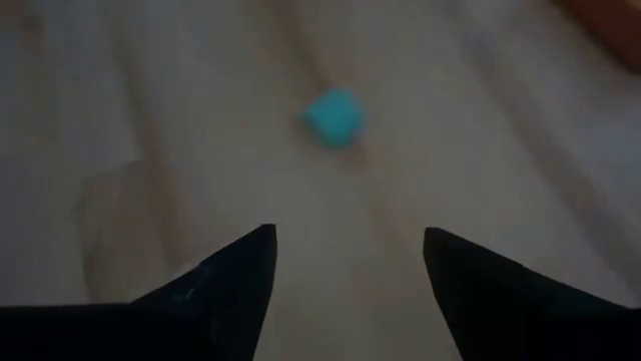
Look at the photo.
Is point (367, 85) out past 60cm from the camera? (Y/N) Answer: N
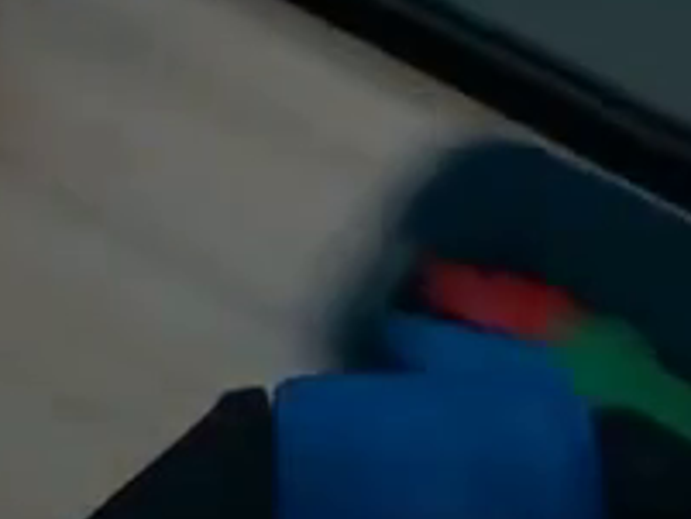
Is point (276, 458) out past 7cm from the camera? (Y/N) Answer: Y
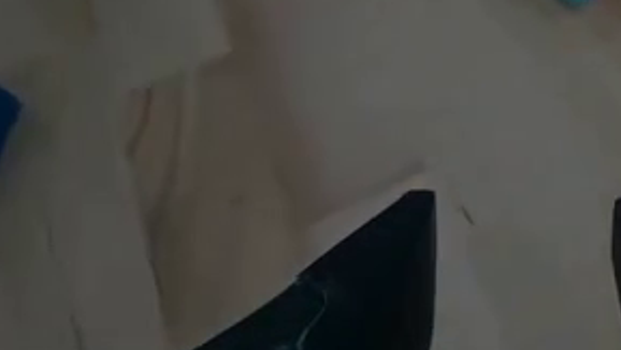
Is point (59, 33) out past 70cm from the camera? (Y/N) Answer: N
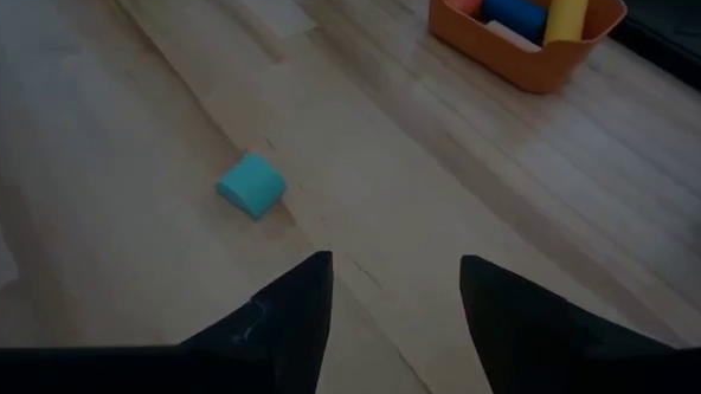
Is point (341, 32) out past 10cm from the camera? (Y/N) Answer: Y
